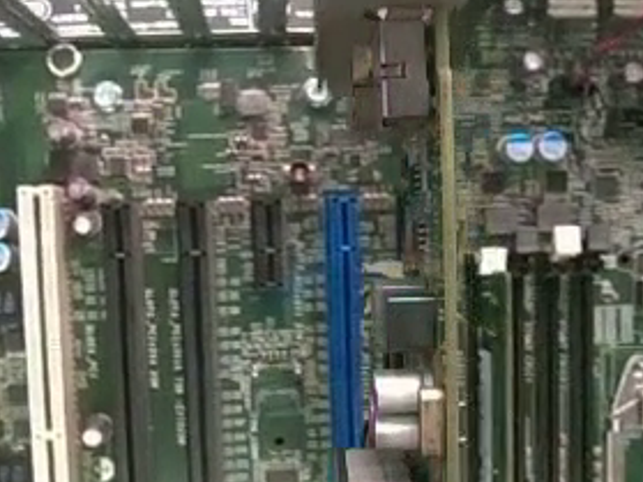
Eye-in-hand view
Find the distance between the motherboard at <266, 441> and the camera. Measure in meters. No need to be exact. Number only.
0.26

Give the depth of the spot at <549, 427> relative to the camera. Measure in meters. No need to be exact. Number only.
0.26

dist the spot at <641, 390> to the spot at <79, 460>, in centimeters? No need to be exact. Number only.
16

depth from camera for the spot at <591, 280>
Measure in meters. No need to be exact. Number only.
0.25

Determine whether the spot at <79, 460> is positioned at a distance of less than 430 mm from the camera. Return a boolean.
True

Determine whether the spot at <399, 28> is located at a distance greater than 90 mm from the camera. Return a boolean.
True

